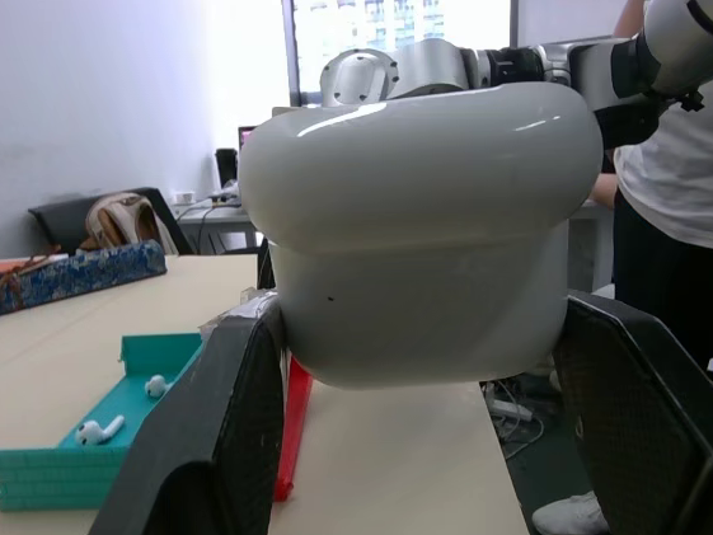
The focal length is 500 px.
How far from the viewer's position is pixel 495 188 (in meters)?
0.071

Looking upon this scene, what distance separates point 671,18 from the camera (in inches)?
10.66

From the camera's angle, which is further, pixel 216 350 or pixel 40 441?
pixel 40 441

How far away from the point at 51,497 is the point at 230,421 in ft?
0.884

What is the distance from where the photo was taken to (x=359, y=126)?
7.2cm

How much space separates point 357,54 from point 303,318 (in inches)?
9.89

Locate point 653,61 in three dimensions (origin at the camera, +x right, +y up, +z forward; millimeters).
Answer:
(177, 123, 295)

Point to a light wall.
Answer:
(83,78)

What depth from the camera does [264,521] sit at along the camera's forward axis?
0.244 ft

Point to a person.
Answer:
(694, 257)

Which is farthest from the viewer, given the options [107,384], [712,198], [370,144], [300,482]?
[712,198]

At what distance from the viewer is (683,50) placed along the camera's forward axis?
0.901ft

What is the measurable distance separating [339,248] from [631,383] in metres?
0.046

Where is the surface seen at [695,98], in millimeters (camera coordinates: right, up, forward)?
(215, 107, 312)

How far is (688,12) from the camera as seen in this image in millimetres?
260

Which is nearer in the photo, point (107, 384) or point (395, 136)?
point (395, 136)

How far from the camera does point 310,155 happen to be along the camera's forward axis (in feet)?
0.232

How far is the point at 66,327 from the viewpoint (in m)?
0.555

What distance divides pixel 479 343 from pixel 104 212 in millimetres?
1117

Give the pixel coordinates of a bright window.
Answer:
(397, 17)
